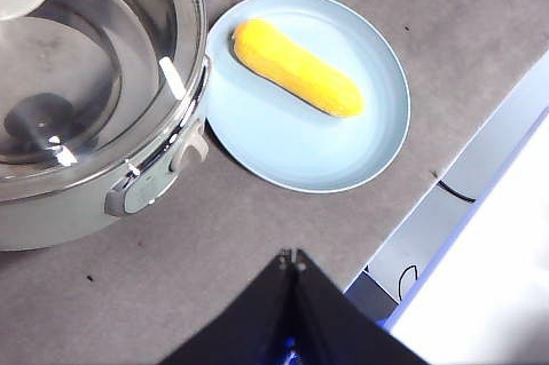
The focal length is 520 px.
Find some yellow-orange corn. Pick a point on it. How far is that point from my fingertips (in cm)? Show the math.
Where the fingertips would meet: at (291, 266), depth ≈ 13.3 cm
Yellow-orange corn: at (295, 69), depth ≈ 45.6 cm
Ahead = object depth - fingertip depth = 45.6 - 13.3 = 32.3 cm
Right of the fingertips ≈ 0.3 cm
Down from the fingertips ≈ -10.8 cm
Straight-line distance = √(ahead² + right² + down²) = √(32.3² + 0.3² + (-10.8)²) = 34.1 cm
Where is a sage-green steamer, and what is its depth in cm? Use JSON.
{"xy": [44, 223], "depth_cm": 30.9}
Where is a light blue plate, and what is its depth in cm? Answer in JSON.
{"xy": [363, 144], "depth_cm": 48.1}
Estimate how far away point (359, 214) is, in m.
0.466
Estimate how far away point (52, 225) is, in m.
0.314
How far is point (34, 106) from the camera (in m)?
0.374
